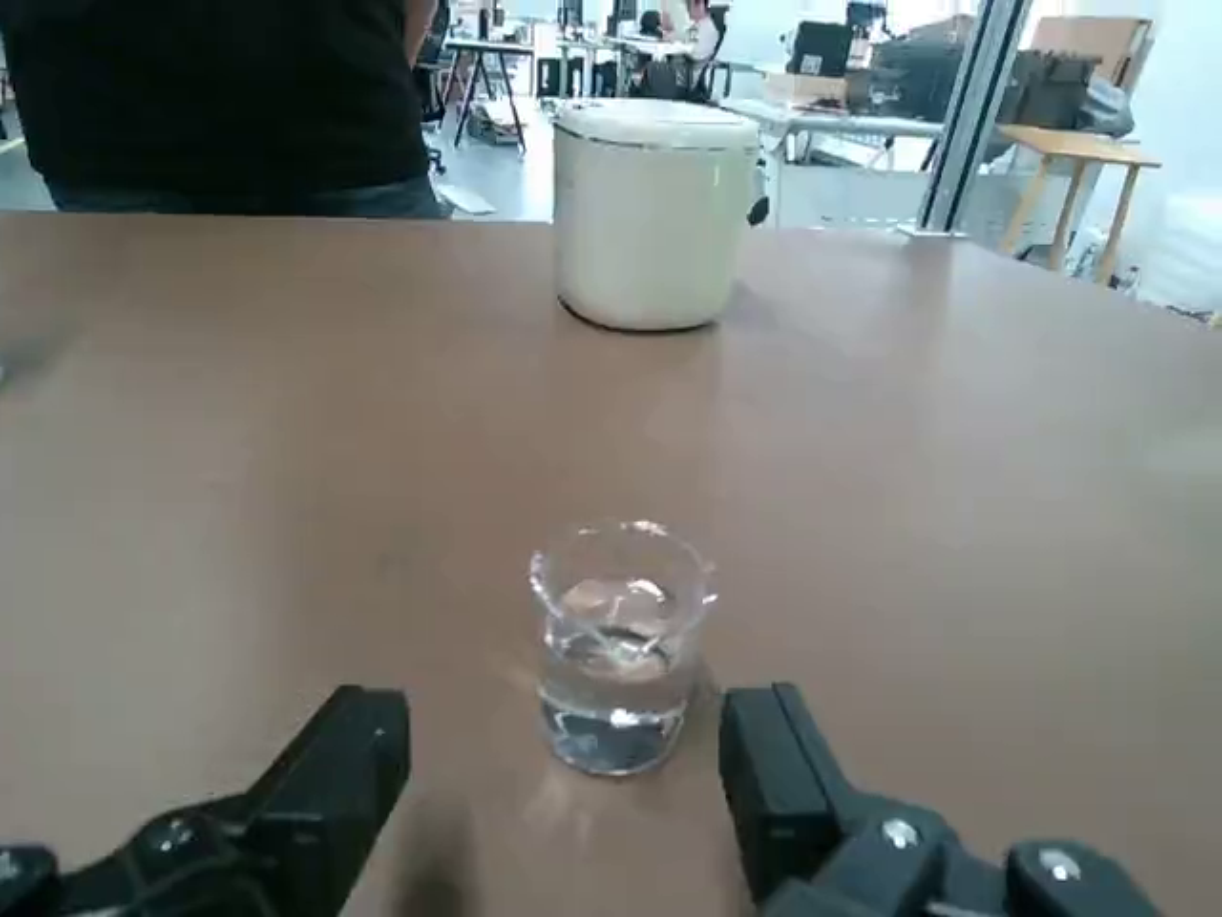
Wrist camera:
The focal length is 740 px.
Across, is the measuring cup bigger than 3 cm?
A) Yes
B) No
A) Yes
From the camera's point of view, which is nearer: the measuring cup or the person?
A) the person
B) the measuring cup
B) the measuring cup
So how long's the measuring cup?
A) 7.3 cm
B) 3.9 cm
A) 7.3 cm
